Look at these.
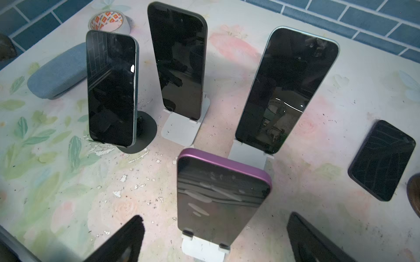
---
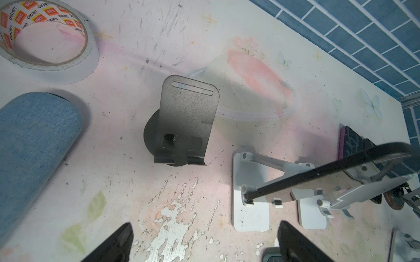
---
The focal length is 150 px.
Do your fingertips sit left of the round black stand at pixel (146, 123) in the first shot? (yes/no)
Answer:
no
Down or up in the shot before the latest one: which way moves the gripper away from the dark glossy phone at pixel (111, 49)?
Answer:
down
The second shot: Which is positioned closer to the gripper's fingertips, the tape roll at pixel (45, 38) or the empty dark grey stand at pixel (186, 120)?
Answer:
the empty dark grey stand
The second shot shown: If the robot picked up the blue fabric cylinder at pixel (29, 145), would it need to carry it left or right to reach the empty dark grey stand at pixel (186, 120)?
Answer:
right
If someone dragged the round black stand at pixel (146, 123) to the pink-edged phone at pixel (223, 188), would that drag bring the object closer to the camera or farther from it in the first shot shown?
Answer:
closer
